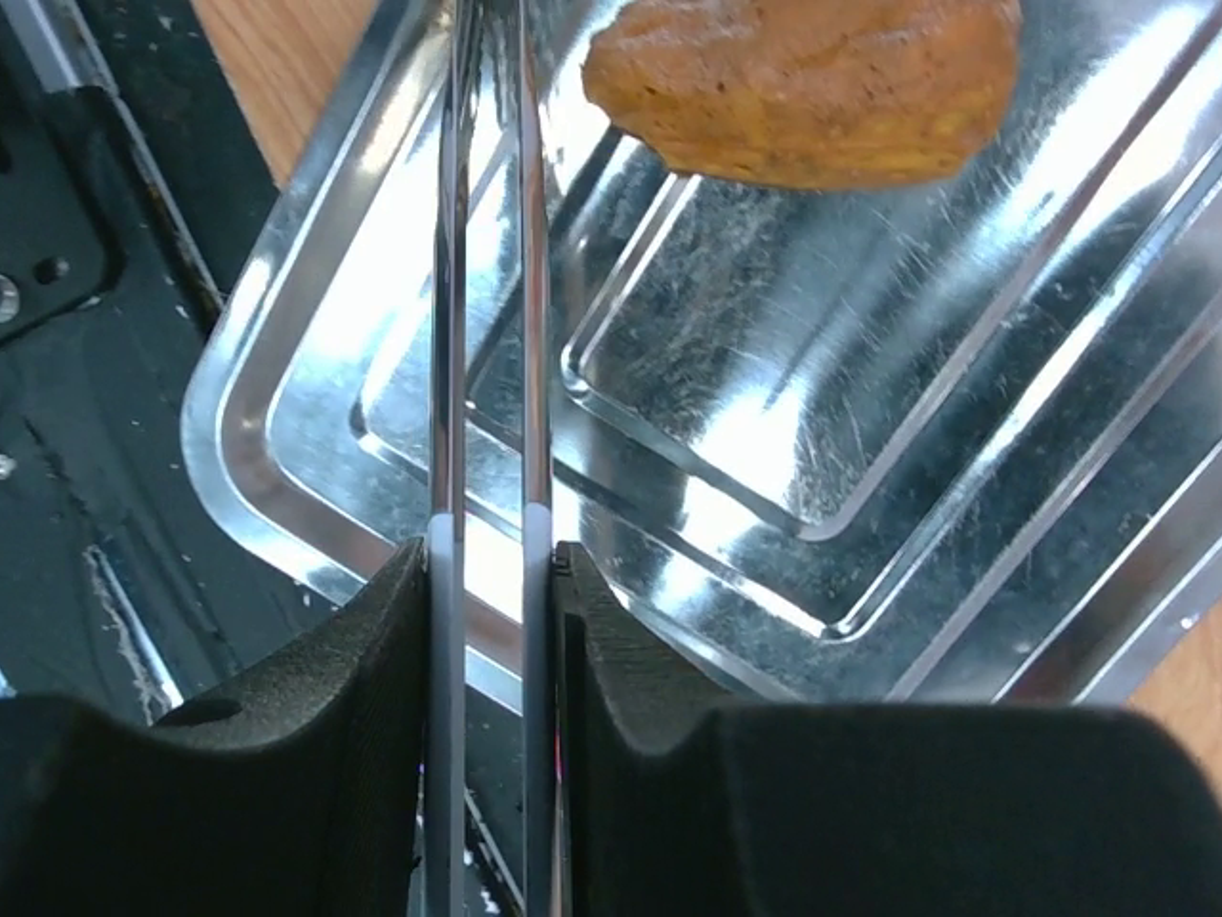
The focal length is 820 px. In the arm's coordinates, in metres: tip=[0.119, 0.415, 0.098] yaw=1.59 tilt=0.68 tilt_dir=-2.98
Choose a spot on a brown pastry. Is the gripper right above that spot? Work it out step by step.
Brown pastry: pixel (793, 94)
Spot straight below the gripper: (543, 468)
Offset right in the picture ≈ 0.058 m
Offset up in the picture ≈ 0.091 m
Picture right, in the arm's axes = (cos(yaw), sin(yaw)) = (cos(1.59), sin(1.59)) = (-0.019, 1.000)
Picture up, in the arm's axes = (-sin(yaw), cos(yaw)) = (-1.000, -0.019)
Move = offset right × picture right + offset up × picture up = 0.058 × (-0.019, 1.000) + 0.091 × (-1.000, -0.019) = (-0.092, 0.056) m
Goal = tip + move = (0.119, 0.415) + (-0.092, 0.056) = (0.027, 0.471) m
Distance to move = √((-0.092)² + 0.056²) = 0.108 m
Lined up (within 0.02 m)? 0.108 ≥ 0.02, so no
